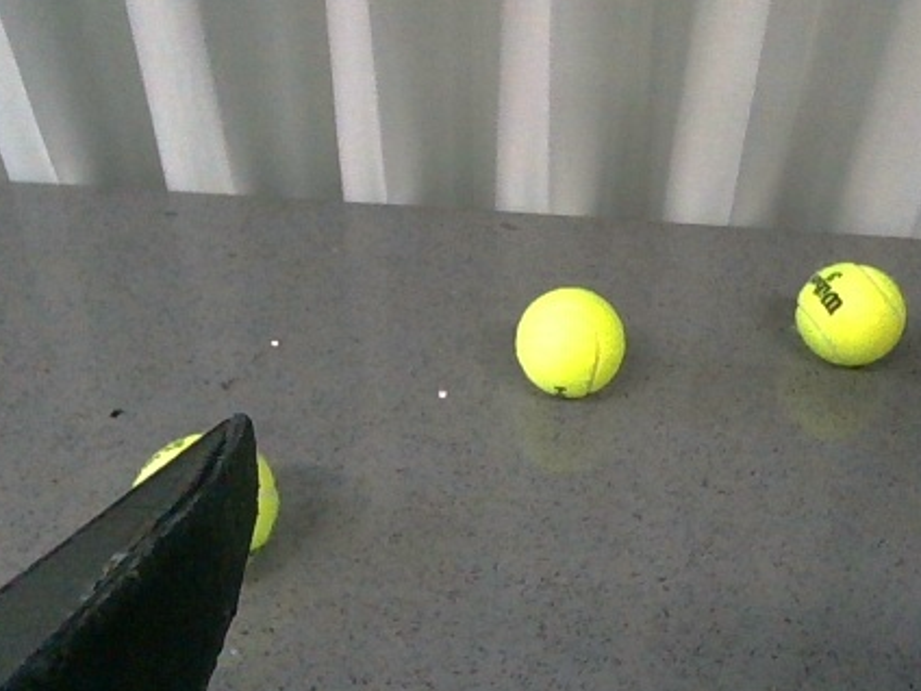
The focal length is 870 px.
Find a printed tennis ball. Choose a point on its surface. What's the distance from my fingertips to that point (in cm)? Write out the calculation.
Where the fingertips would meet: pixel (600, 454), depth ≈ 10.2 cm
Printed tennis ball: pixel (572, 340), depth ≈ 51.4 cm
Forward = object depth − fingertip depth = 51.4 − 10.2 = 41.2 cm
Right of the fingertips ≈ 1.9 cm
Down from the fingertips ≈ 1.9 cm
Total distance = √(forward² + right² + down²) = √(41.2² + 1.9² + 1.9²) = 41.3 cm
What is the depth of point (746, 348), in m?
0.60
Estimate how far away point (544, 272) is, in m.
0.67
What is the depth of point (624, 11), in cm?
67.4
